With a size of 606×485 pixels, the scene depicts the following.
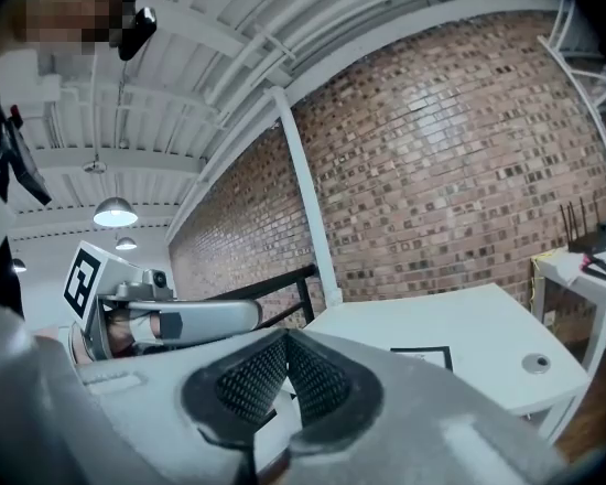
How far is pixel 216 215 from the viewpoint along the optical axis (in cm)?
212.1

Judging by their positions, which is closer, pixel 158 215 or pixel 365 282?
pixel 365 282

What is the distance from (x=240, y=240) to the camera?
5.938 feet

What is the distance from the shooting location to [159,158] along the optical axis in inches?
67.14

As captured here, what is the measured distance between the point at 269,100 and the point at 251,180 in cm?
80.7

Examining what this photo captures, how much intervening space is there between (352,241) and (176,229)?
13.063ft

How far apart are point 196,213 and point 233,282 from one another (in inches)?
60.69

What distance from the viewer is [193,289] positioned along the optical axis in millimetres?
2928

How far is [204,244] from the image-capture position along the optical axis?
2.43 m

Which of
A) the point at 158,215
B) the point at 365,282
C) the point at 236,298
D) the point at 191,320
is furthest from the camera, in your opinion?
the point at 158,215

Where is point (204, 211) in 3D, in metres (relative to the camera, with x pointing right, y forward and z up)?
(-1.562, 2.367, 0.511)

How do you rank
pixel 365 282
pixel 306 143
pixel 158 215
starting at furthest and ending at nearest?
pixel 158 215
pixel 306 143
pixel 365 282

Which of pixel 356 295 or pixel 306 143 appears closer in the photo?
pixel 356 295

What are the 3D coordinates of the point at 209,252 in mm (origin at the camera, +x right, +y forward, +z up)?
(-1417, 2308, -157)

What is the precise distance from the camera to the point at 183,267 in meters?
3.25

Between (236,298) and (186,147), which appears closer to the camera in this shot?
(236,298)

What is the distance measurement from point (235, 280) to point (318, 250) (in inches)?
53.32

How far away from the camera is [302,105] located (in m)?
1.23

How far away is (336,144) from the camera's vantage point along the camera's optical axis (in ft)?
3.62

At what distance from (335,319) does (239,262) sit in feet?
4.81

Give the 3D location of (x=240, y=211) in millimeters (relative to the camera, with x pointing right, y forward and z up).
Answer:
(-700, 1784, 359)

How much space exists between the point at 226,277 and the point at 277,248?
104.8cm

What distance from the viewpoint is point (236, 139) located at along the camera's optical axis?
1.74 metres
